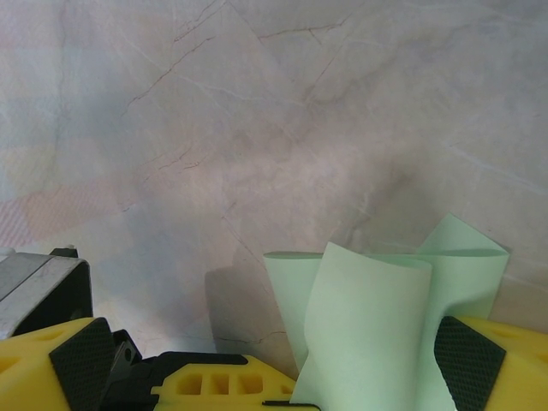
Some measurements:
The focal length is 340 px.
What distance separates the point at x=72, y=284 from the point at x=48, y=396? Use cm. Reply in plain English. Best guess: 5.0cm.
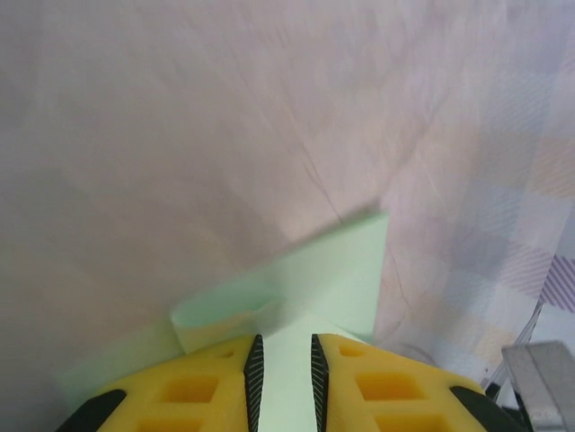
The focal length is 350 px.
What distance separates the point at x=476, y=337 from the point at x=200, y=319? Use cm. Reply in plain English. Best guess: 28.9cm.
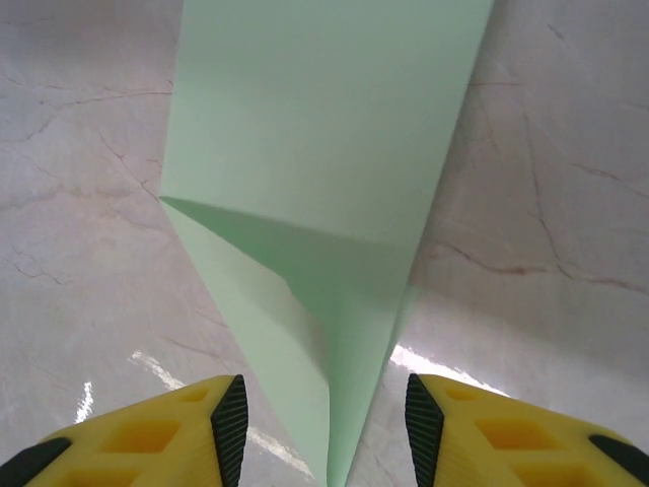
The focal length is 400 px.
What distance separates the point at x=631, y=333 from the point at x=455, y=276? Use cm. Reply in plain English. Best guess: 4.6cm.
